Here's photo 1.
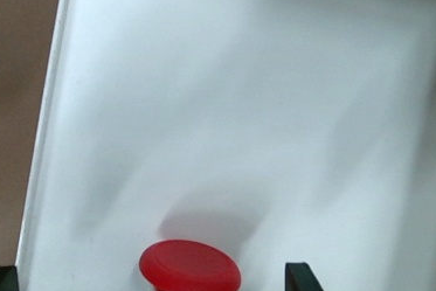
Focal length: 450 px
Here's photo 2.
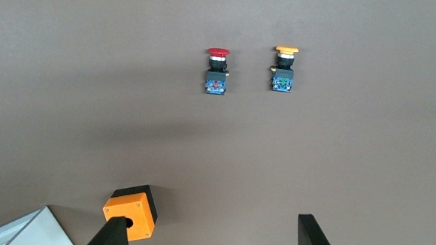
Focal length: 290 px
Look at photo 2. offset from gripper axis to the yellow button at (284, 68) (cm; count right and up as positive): 11, 10
